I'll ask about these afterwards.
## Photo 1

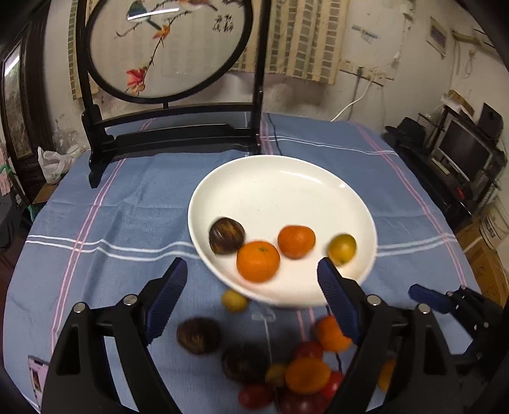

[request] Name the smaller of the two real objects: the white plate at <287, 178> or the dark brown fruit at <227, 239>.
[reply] dark brown fruit
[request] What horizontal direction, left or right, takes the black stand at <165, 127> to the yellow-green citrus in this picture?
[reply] right
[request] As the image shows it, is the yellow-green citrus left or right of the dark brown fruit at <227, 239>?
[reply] right
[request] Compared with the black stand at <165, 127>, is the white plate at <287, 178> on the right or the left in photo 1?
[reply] right
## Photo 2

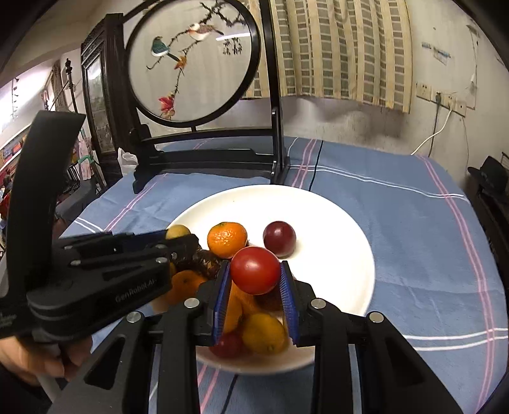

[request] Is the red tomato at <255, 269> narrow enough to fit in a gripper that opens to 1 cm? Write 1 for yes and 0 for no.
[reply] 0
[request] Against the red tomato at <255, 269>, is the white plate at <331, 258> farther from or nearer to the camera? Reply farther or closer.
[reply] farther
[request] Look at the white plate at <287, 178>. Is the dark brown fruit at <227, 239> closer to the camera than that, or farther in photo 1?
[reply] closer
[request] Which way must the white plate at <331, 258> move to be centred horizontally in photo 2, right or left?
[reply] left
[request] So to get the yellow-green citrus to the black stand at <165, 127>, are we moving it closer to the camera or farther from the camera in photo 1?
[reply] farther
